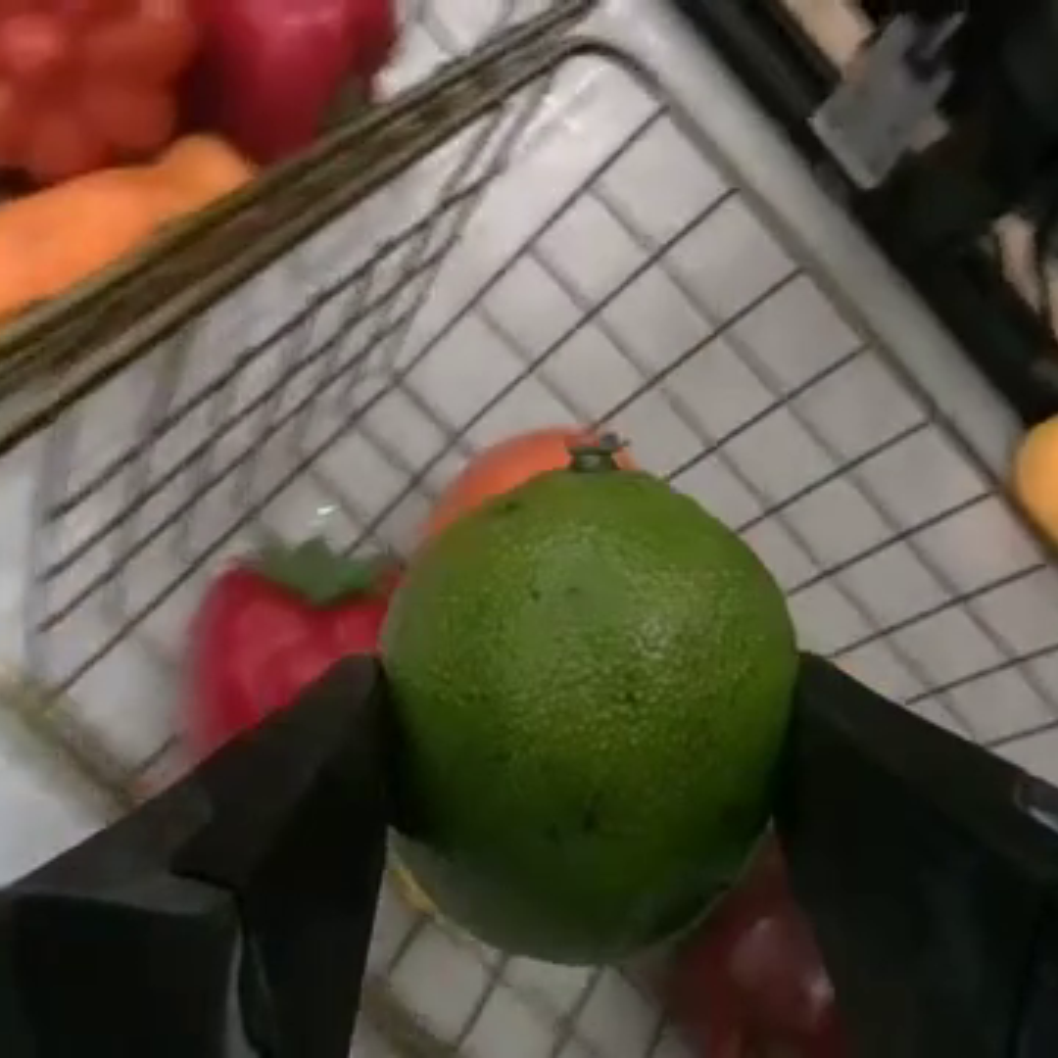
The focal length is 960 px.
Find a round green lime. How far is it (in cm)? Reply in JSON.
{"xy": [589, 706], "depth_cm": 8.5}
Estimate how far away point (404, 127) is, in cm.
19.0
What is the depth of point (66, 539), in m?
0.249
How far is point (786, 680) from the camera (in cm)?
9.3
